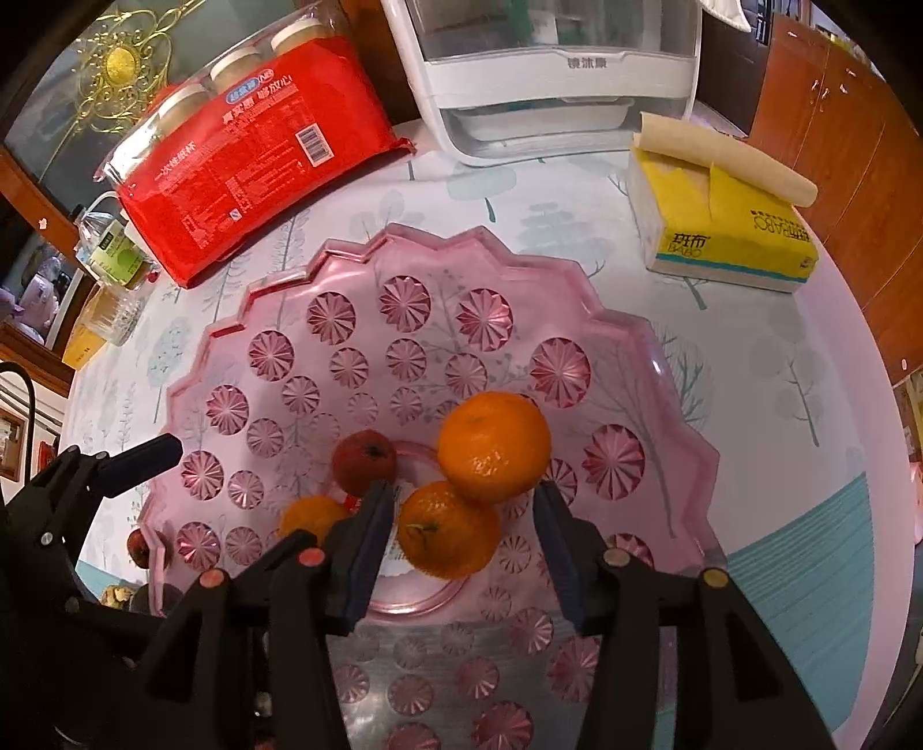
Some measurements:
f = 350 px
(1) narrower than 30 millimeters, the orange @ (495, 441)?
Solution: Nope
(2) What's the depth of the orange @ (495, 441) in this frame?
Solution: 127 millimeters
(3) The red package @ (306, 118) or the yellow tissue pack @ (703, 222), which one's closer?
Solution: The yellow tissue pack
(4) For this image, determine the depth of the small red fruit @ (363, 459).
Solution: 159 millimeters
